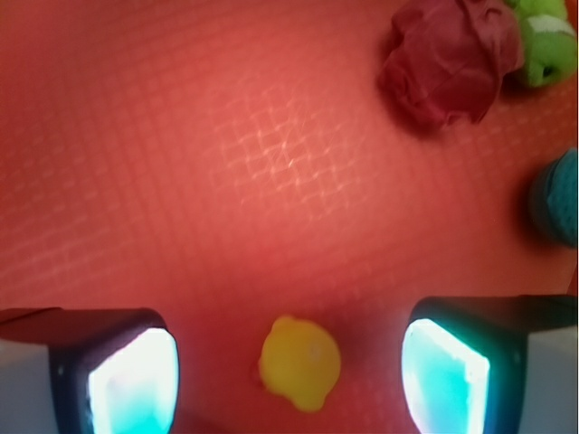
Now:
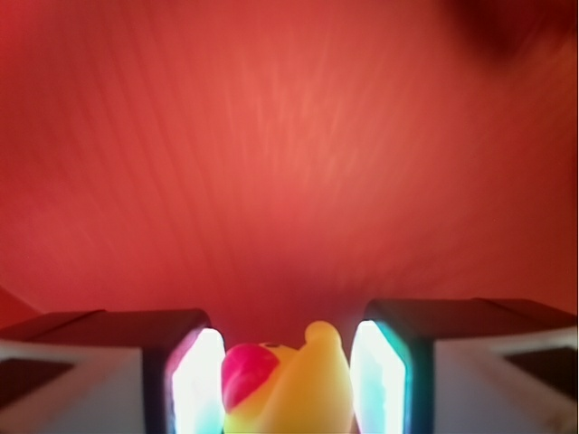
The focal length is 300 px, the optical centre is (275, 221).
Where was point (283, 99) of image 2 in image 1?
[256, 161]
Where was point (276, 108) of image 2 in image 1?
[250, 168]
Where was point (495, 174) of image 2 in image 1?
[434, 218]
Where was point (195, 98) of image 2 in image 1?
[183, 160]
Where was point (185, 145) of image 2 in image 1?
[175, 198]
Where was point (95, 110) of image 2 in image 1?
[99, 170]
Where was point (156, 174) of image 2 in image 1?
[151, 223]
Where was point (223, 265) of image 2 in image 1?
[207, 299]
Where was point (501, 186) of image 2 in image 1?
[440, 228]
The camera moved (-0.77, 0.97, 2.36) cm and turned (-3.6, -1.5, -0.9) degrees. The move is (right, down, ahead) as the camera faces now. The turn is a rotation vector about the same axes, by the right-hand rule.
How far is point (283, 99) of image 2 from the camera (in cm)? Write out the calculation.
Match in image 1: (256, 161)
Lens distortion: small
Corrected for the turn = (256, 161) rotated by (3.6, 1.5, 0.9) degrees = (265, 141)
Parallax in y = 141 − 99 = 42 px
Pixels from centre = 141 − 221 = -80 px
Depth = (focal length × move down − pixels from centre × move ahead) ÷ parallax = (300 × 0.97 − (-80) × 2.36) ÷ 42 = (291 − (-188.8)) ÷ 42 = 479.8 ÷ 42 = 11.4 cm
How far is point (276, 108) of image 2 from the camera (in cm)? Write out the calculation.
Match in image 1: (250, 168)
Lens distortion: small
Corrected for the turn = (250, 168) rotated by (3.6, 1.5, 0.9) degrees = (259, 148)
Parallax in y = 148 − 108 = 40 px
Pixels from centre = 148 − 221 = -73 px
Depth = (focal length × move down − pixels from centre × move ahead) ÷ parallax = (300 × 0.97 − (-73) × 2.36) ÷ 40 = (291 − (-172.28)) ÷ 40 = 463.28 ÷ 40 = 11.6 cm
